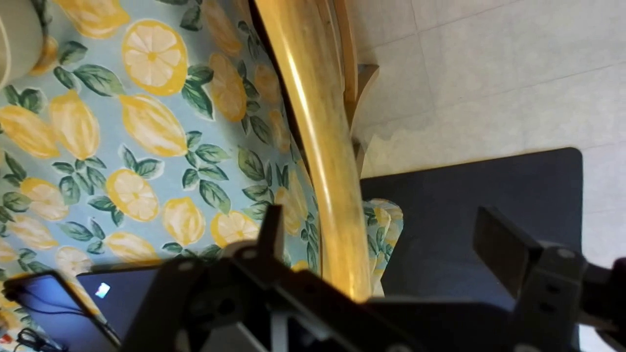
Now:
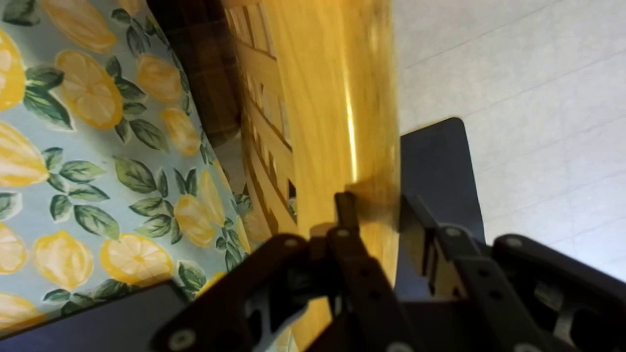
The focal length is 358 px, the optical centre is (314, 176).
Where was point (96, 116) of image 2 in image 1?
[230, 109]
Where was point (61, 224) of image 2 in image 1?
[188, 192]
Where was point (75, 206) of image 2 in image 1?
[201, 180]
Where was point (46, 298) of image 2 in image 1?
[164, 247]
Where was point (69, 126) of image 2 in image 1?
[211, 116]
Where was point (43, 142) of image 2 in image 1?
[189, 125]
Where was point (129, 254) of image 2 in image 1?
[233, 228]
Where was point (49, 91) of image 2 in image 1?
[201, 85]
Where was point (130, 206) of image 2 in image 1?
[243, 189]
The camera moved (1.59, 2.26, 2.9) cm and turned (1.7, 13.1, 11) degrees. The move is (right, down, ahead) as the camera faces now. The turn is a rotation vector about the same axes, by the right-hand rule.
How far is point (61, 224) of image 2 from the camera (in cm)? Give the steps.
In image 1: (188, 192)
Lens distortion: small
Corrected for the turn = (188, 192) rotated by (-1.7, -13.1, -11) degrees = (93, 240)
Parallax in x = 93 - 61 = 32 px
Pixels from centre = 93 - 314 = -221 px
Depth = (focal length * move right - pixels from centre * move ahead) / parallax = (358 * 1.59 - (-221) * 2.9) / 32 = (569.22 - (-640.9)) / 32 = 1210.12 / 32 = 37.8 cm
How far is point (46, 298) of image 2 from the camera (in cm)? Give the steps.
In image 1: (164, 247)
Lens distortion: small
Corrected for the turn = (164, 247) rotated by (-1.7, -13.1, -11) degrees = (75, 308)
Parallax in x = 75 - 46 = 29 px
Pixels from centre = 75 - 314 = -239 px
Depth = (focal length * move right - pixels from centre * move ahead) / parallax = (358 * 1.59 - (-239) * 2.9) / 29 = (569.22 - (-693.1)) / 29 = 1262.32 / 29 = 43.5 cm
